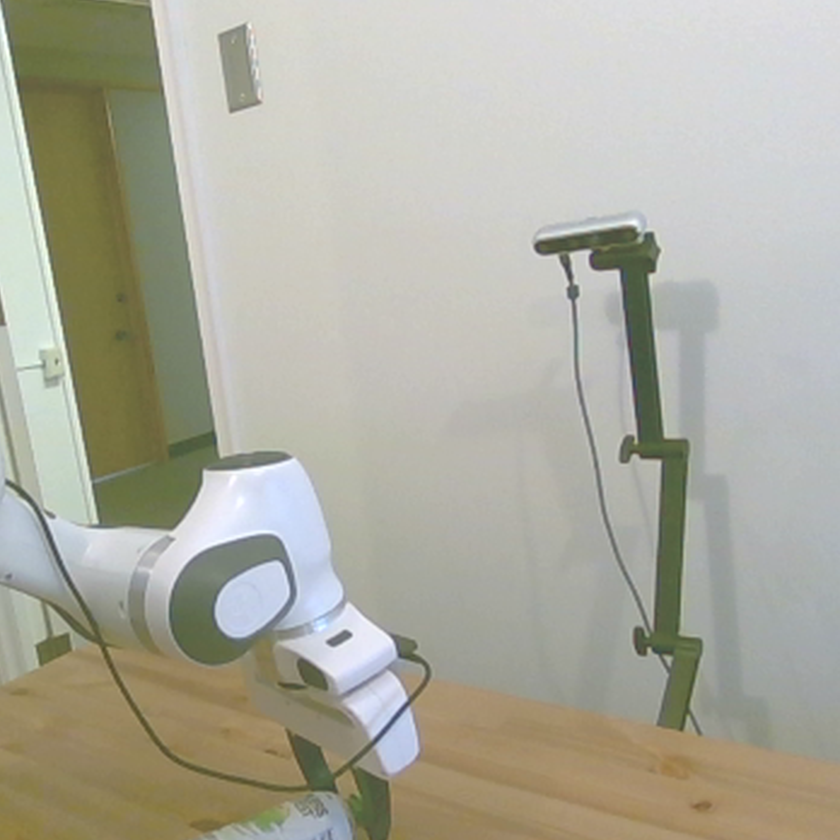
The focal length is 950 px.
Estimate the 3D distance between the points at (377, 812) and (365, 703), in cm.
12.8
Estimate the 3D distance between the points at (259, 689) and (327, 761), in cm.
9.0
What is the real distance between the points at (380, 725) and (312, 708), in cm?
8.3
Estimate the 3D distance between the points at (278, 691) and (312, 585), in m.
0.13
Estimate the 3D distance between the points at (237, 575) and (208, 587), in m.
0.02
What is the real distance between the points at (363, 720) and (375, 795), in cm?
10.3
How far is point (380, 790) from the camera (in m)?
0.77
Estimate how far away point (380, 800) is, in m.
0.78
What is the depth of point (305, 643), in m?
0.73
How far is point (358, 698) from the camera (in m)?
0.71
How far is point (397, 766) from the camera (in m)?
0.72
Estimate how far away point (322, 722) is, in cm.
77.1
